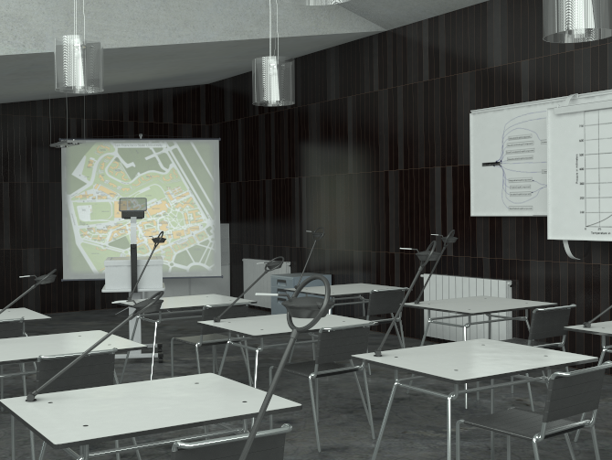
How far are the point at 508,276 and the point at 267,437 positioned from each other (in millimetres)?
5356

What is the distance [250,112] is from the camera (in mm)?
11021

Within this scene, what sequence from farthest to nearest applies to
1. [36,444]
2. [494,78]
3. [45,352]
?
1. [494,78]
2. [36,444]
3. [45,352]

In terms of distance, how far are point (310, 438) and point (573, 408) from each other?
1820 millimetres

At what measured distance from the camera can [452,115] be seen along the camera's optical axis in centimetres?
796

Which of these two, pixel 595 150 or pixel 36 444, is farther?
pixel 595 150

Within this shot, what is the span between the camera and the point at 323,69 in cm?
966

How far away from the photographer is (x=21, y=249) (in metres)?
10.4

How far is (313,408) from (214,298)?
6.71ft

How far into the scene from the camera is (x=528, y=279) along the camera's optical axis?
23.9 ft

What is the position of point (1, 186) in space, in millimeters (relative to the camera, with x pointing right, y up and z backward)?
(-3947, 568, -10252)

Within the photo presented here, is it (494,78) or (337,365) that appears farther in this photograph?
(494,78)

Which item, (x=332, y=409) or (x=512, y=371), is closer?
(x=512, y=371)

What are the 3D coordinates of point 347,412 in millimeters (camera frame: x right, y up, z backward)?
(273, -1212, -5418)

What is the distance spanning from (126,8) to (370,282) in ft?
13.0

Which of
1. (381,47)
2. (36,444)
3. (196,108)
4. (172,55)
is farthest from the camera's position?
(196,108)

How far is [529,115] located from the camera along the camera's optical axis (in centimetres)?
718

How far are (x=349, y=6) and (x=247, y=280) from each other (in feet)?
13.8

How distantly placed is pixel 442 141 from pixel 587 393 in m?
4.86

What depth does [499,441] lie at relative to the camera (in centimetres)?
479

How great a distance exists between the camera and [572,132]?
6.60m

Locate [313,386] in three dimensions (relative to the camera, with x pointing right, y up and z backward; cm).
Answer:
(6, -119, -622)

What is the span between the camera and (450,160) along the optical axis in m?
7.99
